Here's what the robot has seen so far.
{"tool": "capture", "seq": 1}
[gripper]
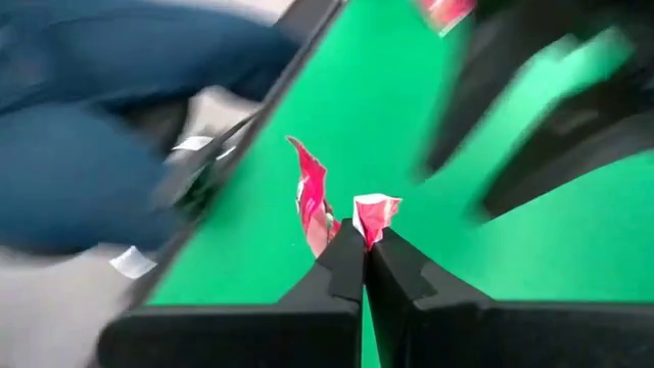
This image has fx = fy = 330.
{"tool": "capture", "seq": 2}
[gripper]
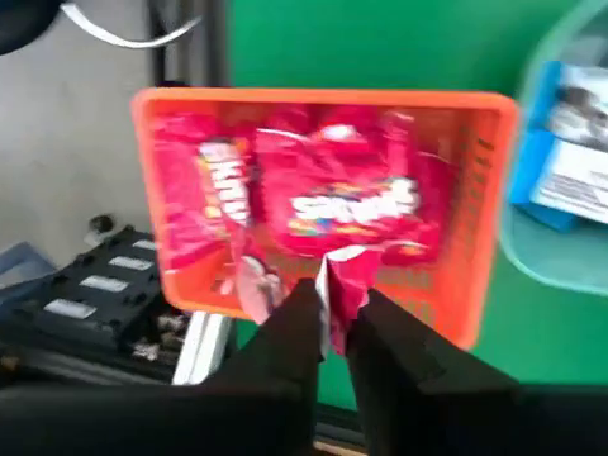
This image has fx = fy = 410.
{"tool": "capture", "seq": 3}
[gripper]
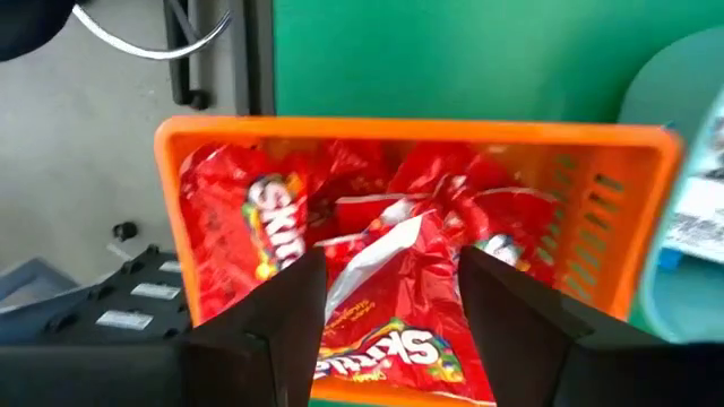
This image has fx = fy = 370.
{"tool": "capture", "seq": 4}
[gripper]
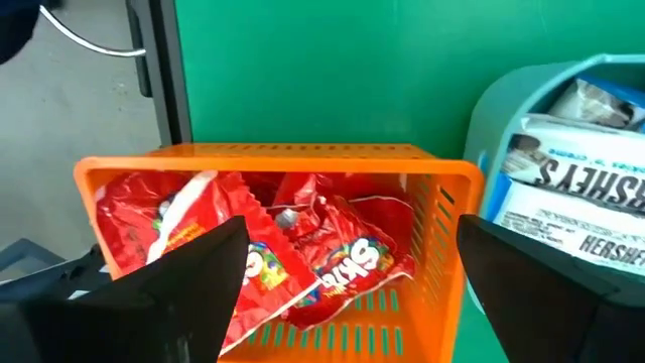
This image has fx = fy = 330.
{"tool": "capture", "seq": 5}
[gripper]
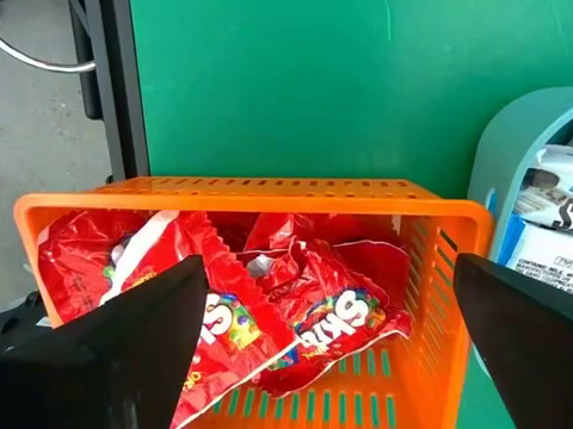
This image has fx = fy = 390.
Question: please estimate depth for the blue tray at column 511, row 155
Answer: approximately 10.9 cm

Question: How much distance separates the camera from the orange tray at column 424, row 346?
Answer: approximately 15.7 cm

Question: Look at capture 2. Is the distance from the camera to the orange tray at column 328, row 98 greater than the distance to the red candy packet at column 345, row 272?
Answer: yes

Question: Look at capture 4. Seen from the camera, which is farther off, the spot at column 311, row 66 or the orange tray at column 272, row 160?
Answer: the spot at column 311, row 66

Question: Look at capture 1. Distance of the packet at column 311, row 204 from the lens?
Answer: approximately 14.2 cm

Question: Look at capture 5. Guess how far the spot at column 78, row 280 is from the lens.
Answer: approximately 14.1 cm

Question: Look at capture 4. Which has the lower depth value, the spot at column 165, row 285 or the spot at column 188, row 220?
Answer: the spot at column 165, row 285

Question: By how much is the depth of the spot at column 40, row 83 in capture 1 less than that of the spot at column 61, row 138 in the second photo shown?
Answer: 79.6 cm

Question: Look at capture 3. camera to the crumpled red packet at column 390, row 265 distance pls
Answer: approximately 12.8 cm

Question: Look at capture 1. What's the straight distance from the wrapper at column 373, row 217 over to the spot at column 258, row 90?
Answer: approximately 56.7 cm

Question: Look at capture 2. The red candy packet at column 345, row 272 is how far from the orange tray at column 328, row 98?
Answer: approximately 8.4 cm

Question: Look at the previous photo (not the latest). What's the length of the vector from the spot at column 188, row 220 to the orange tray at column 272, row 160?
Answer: approximately 4.9 cm

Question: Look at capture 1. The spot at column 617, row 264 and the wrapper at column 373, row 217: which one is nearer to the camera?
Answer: the wrapper at column 373, row 217

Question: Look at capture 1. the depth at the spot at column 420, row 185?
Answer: approximately 31.9 cm

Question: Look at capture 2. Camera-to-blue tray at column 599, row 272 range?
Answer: approximately 16.8 cm

